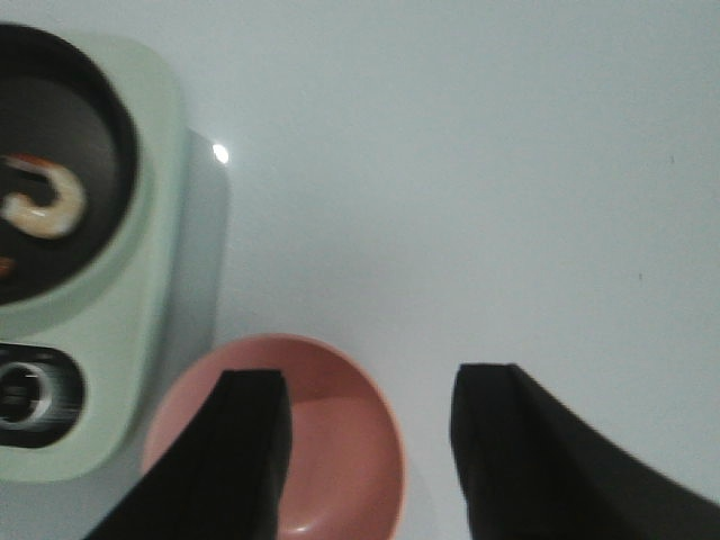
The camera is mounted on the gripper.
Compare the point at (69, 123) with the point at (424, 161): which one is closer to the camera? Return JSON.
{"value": "point at (69, 123)"}
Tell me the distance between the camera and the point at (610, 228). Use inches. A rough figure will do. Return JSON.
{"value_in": 14}
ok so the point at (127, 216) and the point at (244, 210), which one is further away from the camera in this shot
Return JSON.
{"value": "point at (244, 210)"}
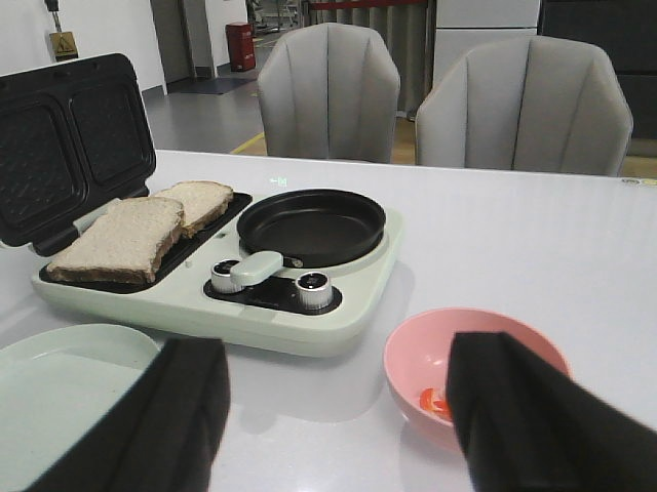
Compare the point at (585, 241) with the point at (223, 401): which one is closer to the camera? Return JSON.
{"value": "point at (223, 401)"}
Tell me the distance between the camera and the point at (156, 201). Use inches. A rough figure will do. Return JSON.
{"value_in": 23}
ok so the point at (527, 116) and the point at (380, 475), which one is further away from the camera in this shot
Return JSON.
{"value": "point at (527, 116)"}
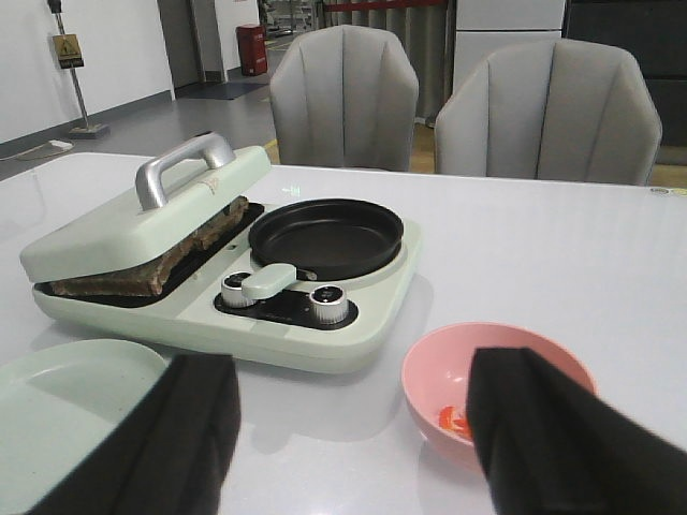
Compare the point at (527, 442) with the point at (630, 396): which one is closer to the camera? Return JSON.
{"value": "point at (527, 442)"}
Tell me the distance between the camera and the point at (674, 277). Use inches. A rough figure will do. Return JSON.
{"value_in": 23}
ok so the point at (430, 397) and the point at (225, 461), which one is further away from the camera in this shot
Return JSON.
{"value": "point at (430, 397)"}
